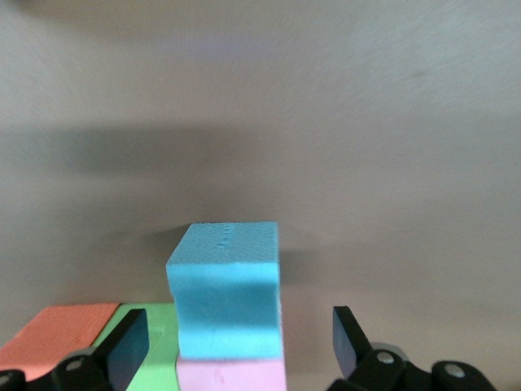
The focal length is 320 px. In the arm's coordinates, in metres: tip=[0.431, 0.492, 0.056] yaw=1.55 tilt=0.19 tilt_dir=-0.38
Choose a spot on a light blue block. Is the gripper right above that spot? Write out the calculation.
Light blue block: pixel (223, 265)
Spot straight below the gripper: (241, 311)
Error right in the image ~ -0.009 m
Error up in the image ~ 0.027 m
Image right, in the arm's axes = (cos(yaw), sin(yaw)) = (cos(1.55), sin(1.55)) = (0.021, 1.000)
Image up, in the arm's axes = (-sin(yaw), cos(yaw)) = (-1.000, 0.021)
Move = error right * image right + error up * image up = -0.009 * (0.021, 1.000) + 0.027 * (-1.000, 0.021) = (-0.027, -0.008) m
Target = tip + move = (0.431, 0.492) + (-0.027, -0.008) = (0.404, 0.484) m
Distance to move = sqrt((-0.027)**2 + (-0.008)**2) = 0.028 m
Lined up (within 0.02 m)? 0.028 >= 0.02, so no
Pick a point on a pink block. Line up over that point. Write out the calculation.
Pink block: pixel (241, 375)
Spot straight below the gripper: (241, 311)
Error right in the image ~ -0.001 m
Error up in the image ~ -0.042 m
Image right, in the arm's axes = (cos(yaw), sin(yaw)) = (cos(1.55), sin(1.55)) = (0.021, 1.000)
Image up, in the arm's axes = (-sin(yaw), cos(yaw)) = (-1.000, 0.021)
Move = error right * image right + error up * image up = -0.001 * (0.021, 1.000) + (-0.042) * (-1.000, 0.021) = (0.042, -0.002) m
Target = tip + move = (0.431, 0.492) + (0.042, -0.002) = (0.473, 0.490) m
Distance to move = sqrt(0.042**2 + (-0.002)**2) = 0.042 m
Lined up before moving (within 0.02 m)? 0.042 >= 0.02, so no
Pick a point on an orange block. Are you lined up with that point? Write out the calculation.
Orange block: pixel (60, 330)
Spot straight below the gripper: (241, 311)
Error right in the image ~ -0.131 m
Error up in the image ~ -0.045 m
Image right, in the arm's axes = (cos(yaw), sin(yaw)) = (cos(1.55), sin(1.55)) = (0.021, 1.000)
Image up, in the arm's axes = (-sin(yaw), cos(yaw)) = (-1.000, 0.021)
Move = error right * image right + error up * image up = -0.131 * (0.021, 1.000) + (-0.045) * (-1.000, 0.021) = (0.042, -0.132) m
Target = tip + move = (0.431, 0.492) + (0.042, -0.132) = (0.473, 0.360) m
Distance to move = sqrt(0.042**2 + (-0.132)**2) = 0.139 m
Lined up (within 0.02 m)? 0.139 >= 0.02, so no
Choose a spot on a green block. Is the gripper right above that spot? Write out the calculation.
Green block: pixel (156, 375)
Spot straight below the gripper: (241, 311)
Error right in the image ~ -0.049 m
Error up in the image ~ -0.043 m
Image right, in the arm's axes = (cos(yaw), sin(yaw)) = (cos(1.55), sin(1.55)) = (0.021, 1.000)
Image up, in the arm's axes = (-sin(yaw), cos(yaw)) = (-1.000, 0.021)
Move = error right * image right + error up * image up = -0.049 * (0.021, 1.000) + (-0.043) * (-1.000, 0.021) = (0.042, -0.050) m
Target = tip + move = (0.431, 0.492) + (0.042, -0.050) = (0.473, 0.442) m
Distance to move = sqrt(0.042**2 + (-0.050)**2) = 0.065 m
Lined up (within 0.02 m)? 0.065 >= 0.02, so no
